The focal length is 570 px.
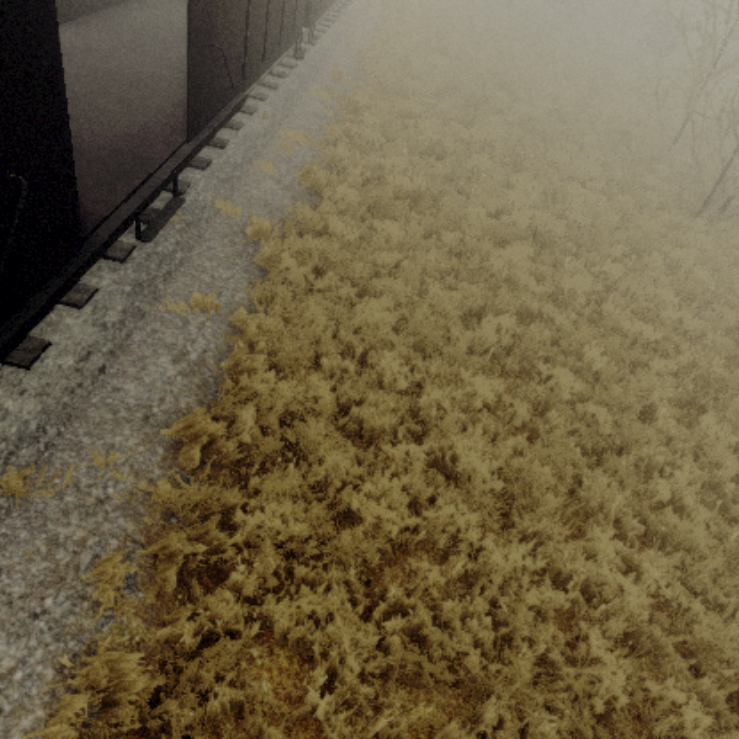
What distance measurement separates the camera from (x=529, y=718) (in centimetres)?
456

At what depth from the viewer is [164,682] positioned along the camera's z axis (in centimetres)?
430

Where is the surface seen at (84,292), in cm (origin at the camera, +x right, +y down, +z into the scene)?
(-323, -88, 656)

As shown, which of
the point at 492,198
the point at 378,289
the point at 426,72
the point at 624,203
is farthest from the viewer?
the point at 426,72

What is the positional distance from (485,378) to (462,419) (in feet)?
2.87

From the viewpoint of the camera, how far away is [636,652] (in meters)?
5.52

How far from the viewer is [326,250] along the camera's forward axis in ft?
28.1

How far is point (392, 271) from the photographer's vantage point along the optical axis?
9.22 meters

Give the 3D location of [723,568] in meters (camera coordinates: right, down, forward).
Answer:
(3.63, 2.03, 5.79)

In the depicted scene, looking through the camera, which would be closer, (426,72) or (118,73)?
(118,73)

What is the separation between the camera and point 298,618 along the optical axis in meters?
4.89

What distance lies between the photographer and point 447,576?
5.56 metres

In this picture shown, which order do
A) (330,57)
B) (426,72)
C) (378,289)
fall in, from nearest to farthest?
(378,289), (330,57), (426,72)

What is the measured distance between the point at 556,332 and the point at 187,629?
661 centimetres

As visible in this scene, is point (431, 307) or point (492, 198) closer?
point (431, 307)

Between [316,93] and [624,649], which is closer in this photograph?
[624,649]

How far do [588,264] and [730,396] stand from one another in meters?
3.58

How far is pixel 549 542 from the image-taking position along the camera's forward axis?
5948 millimetres

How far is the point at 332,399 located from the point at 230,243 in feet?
11.1

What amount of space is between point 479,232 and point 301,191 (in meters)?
3.45

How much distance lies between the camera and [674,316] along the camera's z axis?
951 centimetres

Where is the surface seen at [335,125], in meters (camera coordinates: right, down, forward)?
(-0.72, -5.36, 12.33)

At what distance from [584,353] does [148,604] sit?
6673 millimetres
